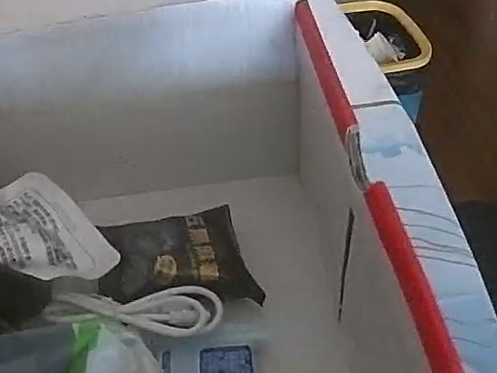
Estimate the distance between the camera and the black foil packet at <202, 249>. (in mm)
296
